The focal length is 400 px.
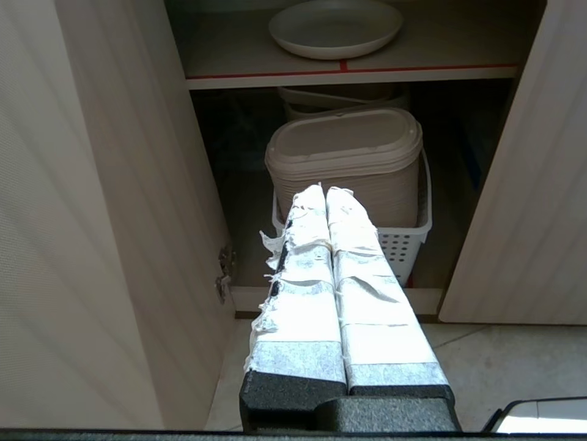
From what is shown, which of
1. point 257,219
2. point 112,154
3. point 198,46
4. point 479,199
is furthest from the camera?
point 257,219

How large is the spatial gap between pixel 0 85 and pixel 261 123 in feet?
2.706

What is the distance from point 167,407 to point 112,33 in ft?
1.435

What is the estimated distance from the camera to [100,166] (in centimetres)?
35.6

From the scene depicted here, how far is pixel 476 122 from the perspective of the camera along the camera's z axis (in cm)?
73.4

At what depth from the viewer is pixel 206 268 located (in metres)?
0.619

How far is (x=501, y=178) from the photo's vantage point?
1.618 feet

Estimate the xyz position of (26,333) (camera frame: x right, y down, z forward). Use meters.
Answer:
(-0.195, 0.083, 0.285)

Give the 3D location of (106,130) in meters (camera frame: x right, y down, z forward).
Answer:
(-0.171, -0.082, 0.361)

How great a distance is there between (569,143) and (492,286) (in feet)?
0.929

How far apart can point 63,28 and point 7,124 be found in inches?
3.79

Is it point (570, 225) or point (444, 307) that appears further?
point (444, 307)

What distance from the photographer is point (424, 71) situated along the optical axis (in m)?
0.517

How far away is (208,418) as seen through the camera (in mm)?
694

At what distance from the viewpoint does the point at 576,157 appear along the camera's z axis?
0.464 meters

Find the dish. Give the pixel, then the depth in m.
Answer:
[335, 28], 0.613 m

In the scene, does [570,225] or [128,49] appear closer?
[128,49]

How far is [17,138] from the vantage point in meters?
0.271
